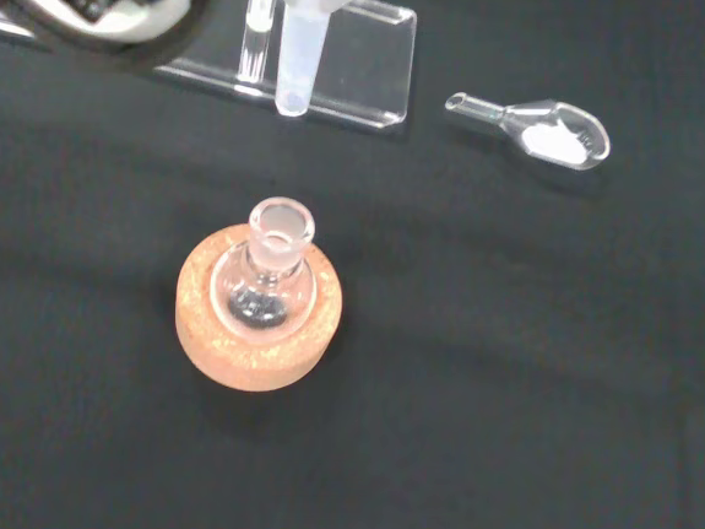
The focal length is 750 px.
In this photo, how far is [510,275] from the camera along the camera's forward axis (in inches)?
17.03

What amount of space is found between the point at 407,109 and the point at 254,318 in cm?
19.5

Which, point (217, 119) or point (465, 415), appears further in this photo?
point (217, 119)

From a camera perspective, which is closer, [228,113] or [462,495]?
[462,495]

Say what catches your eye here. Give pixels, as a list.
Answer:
- funnel stem (296, 64)

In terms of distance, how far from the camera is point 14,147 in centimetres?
39.4

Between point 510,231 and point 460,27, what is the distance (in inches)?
6.37

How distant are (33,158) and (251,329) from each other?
0.155 meters

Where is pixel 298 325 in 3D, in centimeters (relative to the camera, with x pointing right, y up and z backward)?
(-2.5, -2.9, -35.2)

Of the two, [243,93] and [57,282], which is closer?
[57,282]

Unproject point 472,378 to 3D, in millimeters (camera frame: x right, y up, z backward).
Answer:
(64, -60, -396)

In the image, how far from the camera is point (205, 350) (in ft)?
1.112

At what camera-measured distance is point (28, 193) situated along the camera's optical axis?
0.384 meters

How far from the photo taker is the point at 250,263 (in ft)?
1.072

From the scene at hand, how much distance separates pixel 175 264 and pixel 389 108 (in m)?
0.172

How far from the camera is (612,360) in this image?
42.3 centimetres

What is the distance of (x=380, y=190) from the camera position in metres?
0.439

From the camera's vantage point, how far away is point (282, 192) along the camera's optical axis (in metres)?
0.422
